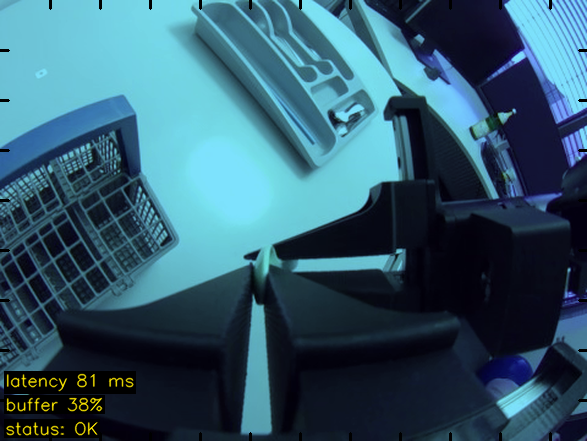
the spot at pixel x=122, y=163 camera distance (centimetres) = 17.0
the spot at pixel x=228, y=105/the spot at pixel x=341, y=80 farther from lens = spot at pixel x=341, y=80
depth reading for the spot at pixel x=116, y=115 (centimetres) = 10.9
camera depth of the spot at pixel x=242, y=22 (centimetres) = 40.5
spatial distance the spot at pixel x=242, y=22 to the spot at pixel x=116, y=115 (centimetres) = 42.7
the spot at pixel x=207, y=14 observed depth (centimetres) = 37.9
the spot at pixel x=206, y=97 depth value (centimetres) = 37.9
